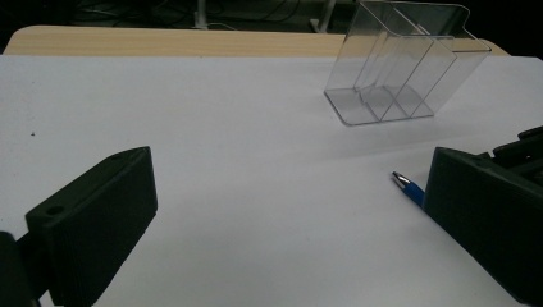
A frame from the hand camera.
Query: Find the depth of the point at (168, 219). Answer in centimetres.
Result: 19.5 centimetres.
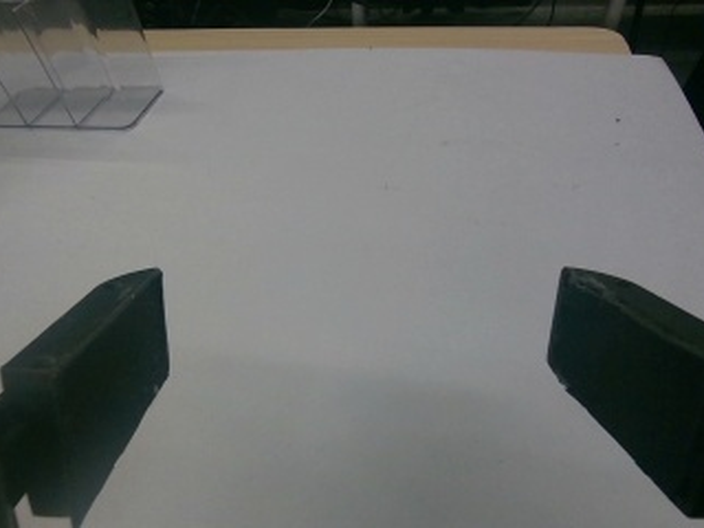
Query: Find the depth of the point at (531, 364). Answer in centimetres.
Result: 18.7 centimetres.
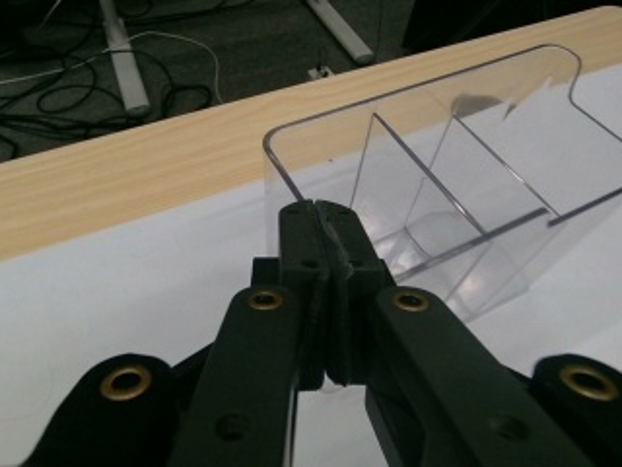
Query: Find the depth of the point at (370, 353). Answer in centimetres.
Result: 8.2 centimetres.
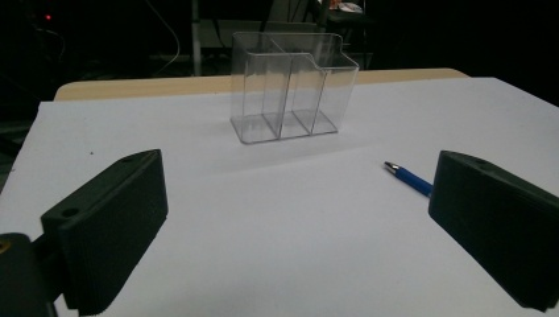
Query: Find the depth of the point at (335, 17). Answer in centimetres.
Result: 170.4 centimetres.
